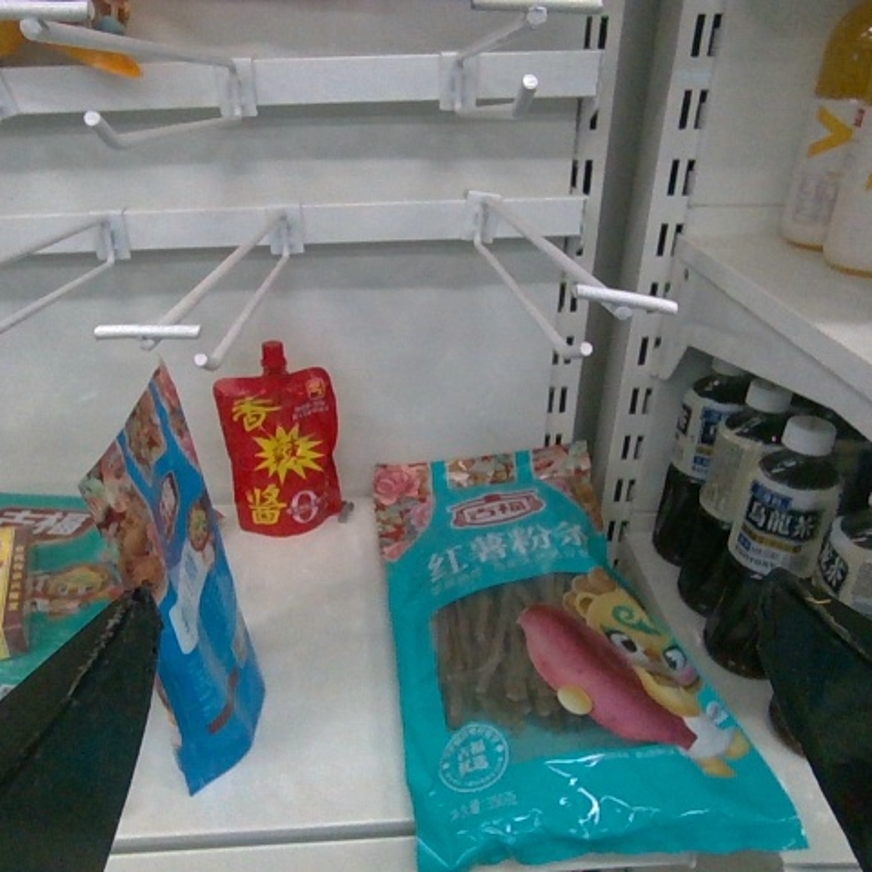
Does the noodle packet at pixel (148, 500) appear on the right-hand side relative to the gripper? no
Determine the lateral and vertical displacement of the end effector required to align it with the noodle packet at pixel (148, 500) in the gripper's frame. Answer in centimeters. left: 13.0 cm, down: 14.2 cm
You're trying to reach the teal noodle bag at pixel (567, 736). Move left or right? right
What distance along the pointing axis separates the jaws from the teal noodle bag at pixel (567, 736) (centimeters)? about 19.4 cm
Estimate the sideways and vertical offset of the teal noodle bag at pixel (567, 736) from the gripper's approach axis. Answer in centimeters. right: 9.5 cm, down: 27.8 cm
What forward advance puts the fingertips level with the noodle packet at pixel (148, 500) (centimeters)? about 23.5 cm
